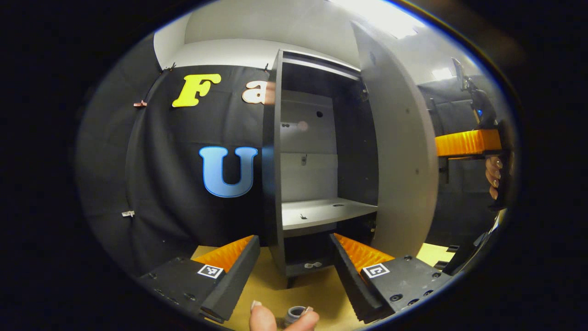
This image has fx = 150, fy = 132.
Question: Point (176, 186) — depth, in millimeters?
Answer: About 600 mm from the camera.

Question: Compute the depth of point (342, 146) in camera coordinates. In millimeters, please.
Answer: Its depth is about 679 mm.

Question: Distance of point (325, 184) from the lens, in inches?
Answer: Maybe 27.4 in.

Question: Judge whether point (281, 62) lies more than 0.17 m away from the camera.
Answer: yep

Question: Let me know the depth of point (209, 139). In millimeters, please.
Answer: Its depth is about 683 mm.

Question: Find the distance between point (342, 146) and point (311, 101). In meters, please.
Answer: Somewhere around 0.320 m.

